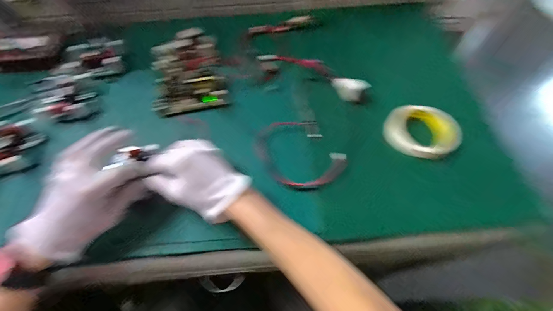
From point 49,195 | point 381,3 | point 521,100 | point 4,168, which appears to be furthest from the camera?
point 521,100

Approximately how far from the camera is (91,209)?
34.7cm

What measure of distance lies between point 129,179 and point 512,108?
2386 mm

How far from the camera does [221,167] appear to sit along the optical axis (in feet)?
1.257

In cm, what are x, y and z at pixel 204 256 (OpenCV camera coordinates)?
(-10.6, 14.8, 39.2)

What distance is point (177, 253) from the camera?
1.260 feet

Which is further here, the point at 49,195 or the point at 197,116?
the point at 197,116

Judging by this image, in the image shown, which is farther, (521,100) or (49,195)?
(521,100)

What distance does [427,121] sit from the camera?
1.506ft

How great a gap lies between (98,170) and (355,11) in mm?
655

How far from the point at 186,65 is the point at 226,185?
0.328 meters

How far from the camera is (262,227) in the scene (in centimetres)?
34.3

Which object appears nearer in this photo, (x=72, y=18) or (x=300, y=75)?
(x=300, y=75)

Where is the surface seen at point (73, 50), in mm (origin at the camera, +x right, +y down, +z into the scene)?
(-427, -221, 555)

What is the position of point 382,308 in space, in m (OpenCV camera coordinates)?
(0.119, 0.172, 0.304)

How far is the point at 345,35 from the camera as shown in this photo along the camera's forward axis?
2.328 feet

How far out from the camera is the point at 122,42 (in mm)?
572

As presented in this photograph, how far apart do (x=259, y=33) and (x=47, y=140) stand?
0.474 metres

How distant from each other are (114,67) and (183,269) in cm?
43.9

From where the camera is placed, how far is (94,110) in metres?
0.519

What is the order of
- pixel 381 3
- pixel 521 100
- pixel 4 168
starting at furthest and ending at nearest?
pixel 521 100 > pixel 381 3 > pixel 4 168

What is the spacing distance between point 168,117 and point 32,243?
0.268 meters

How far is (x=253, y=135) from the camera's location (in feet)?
1.580
